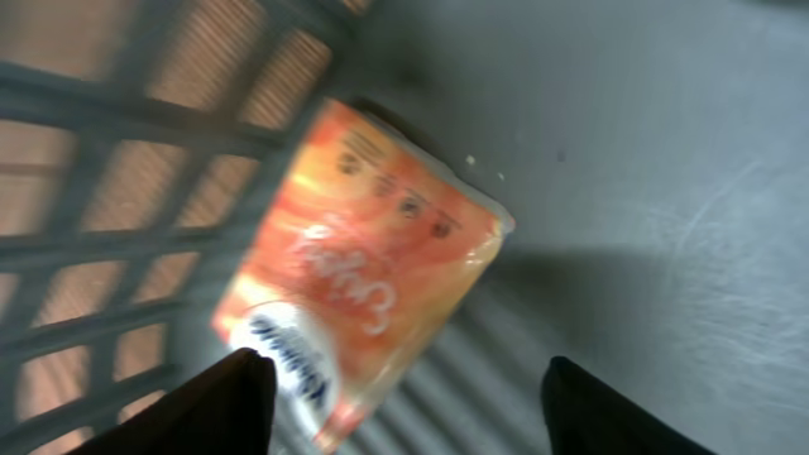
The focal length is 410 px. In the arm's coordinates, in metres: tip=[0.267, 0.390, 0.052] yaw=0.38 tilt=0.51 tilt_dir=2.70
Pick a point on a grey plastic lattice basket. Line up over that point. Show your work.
Grey plastic lattice basket: pixel (114, 114)
Going straight down, the gripper lands at: (404, 371)
Offset right in the image ≈ -0.046 m
Offset up in the image ≈ 0.056 m
Image right, in the arm's axes = (cos(yaw), sin(yaw)) = (cos(0.38), sin(0.38)) = (0.929, 0.371)
Image up, in the arm's axes = (-sin(yaw), cos(yaw)) = (-0.371, 0.929)
Move = offset right · image right + offset up · image up = -0.046 · (0.929, 0.371) + 0.056 · (-0.371, 0.929) = (-0.064, 0.035) m
New position = tip + move = (0.267, 0.390) + (-0.064, 0.035) = (0.203, 0.425) m
Distance to move = √((-0.064)² + 0.035²) = 0.073 m
Lined up before moving (within 0.02 m)? 0.073 ≥ 0.02, so no
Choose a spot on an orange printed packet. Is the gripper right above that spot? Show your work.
Orange printed packet: pixel (367, 273)
Going straight down, the gripper lands at: (404, 371)
Offset right in the image ≈ -0.009 m
Offset up in the image ≈ 0.023 m
Image right, in the arm's axes = (cos(yaw), sin(yaw)) = (cos(0.38), sin(0.38)) = (0.929, 0.371)
Image up, in the arm's axes = (-sin(yaw), cos(yaw)) = (-0.371, 0.929)
Move = offset right · image right + offset up · image up = -0.009 · (0.929, 0.371) + 0.023 · (-0.371, 0.929) = (-0.017, 0.018) m
New position = tip + move = (0.267, 0.390) + (-0.017, 0.018) = (0.250, 0.408) m
Distance to move = √((-0.017)² + 0.018²) = 0.025 m
Lined up (within 0.02 m)? 0.025 ≥ 0.02, so no
